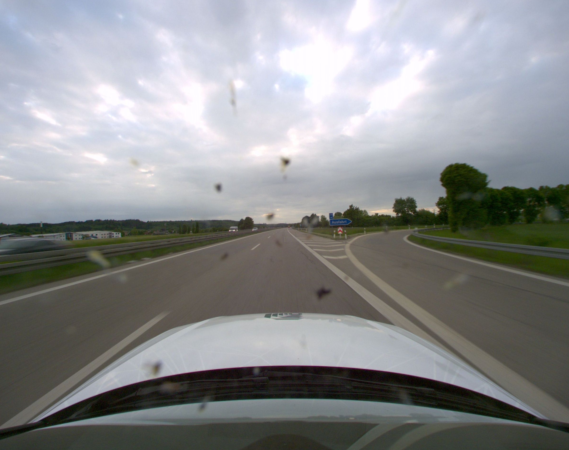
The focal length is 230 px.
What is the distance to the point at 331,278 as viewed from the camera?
6.64m

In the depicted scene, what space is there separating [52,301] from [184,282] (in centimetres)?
269

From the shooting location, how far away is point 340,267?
28.1 feet

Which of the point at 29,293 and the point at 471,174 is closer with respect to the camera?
the point at 29,293

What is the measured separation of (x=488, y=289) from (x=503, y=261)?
216 inches

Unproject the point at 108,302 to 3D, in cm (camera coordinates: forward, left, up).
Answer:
(470, 364, -158)

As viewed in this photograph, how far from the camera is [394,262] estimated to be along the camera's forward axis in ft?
31.0

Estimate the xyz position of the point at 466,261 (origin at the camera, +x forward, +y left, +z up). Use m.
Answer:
(9.58, -7.39, -1.47)

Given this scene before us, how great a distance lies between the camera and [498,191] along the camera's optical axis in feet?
182

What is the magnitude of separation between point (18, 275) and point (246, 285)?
6.66 meters

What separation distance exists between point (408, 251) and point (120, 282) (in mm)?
13524

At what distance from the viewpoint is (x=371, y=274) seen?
7.10 m

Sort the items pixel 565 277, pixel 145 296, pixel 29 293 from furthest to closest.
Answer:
pixel 565 277, pixel 29 293, pixel 145 296

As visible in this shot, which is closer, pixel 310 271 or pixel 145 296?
pixel 145 296

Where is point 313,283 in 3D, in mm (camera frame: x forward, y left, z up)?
(6143, -761, -1529)

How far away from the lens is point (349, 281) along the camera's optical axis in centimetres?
624

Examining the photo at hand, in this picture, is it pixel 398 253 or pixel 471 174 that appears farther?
pixel 471 174

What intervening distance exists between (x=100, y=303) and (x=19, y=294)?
110 inches

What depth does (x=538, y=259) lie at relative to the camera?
819 cm

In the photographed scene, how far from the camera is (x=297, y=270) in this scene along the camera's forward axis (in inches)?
313

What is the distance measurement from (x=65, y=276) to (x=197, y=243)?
13024 millimetres

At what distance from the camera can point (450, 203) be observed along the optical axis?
3730 centimetres

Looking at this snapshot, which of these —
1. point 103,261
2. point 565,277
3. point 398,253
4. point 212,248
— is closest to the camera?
point 565,277
